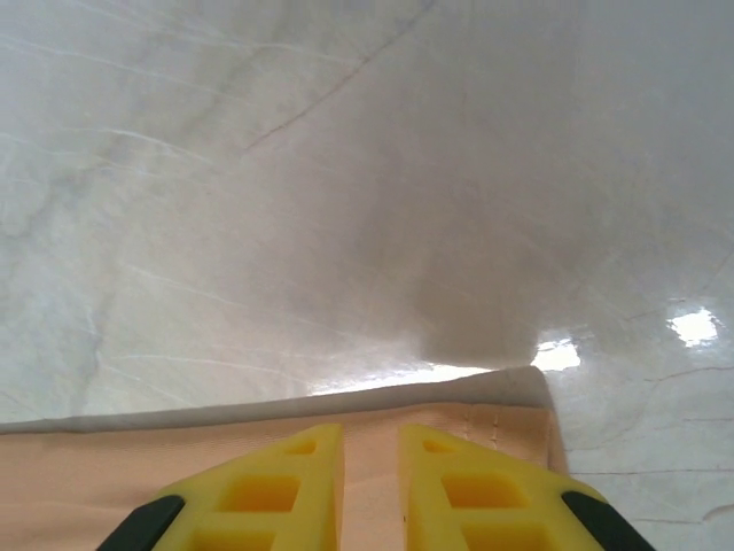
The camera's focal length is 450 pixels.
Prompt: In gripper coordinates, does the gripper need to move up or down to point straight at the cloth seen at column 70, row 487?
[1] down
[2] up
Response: [1]

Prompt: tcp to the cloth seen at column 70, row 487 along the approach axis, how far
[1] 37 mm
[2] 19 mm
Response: [1]

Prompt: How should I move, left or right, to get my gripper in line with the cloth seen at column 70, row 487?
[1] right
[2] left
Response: [2]

